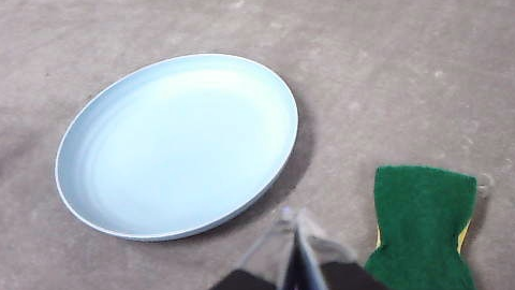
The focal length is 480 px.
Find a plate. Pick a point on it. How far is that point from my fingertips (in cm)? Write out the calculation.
Where the fingertips would meet: at (296, 225), depth: about 13.4 cm
Plate: at (185, 141), depth: about 42.1 cm
Ahead = object depth - fingertip depth = 42.1 - 13.4 = 28.7 cm
Right of the fingertips: about -9.7 cm
Down from the fingertips: about -1.8 cm
Total distance = sqrt(ahead^2 + right^2 + down^2) = sqrt(28.7^2 + (-9.7)^2 + (-1.8)^2) = 30.3 cm
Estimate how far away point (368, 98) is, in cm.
43.4
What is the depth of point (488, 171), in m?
0.364
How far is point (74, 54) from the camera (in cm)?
54.0
